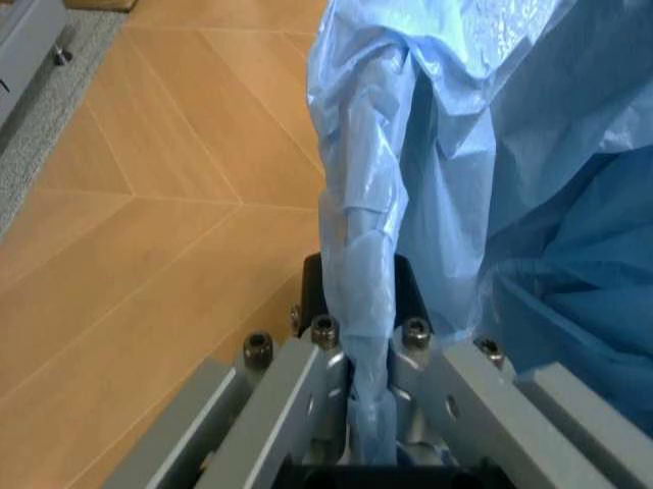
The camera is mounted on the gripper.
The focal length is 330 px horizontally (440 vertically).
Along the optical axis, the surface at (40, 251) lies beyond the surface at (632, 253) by 39.0 cm.
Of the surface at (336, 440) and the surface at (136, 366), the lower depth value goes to the surface at (336, 440).
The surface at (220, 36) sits 78.3 cm from the camera.
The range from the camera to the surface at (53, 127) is 66.3 cm.
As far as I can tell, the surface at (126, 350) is 47.8 cm from the camera.
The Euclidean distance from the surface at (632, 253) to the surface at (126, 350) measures 55.3 cm.
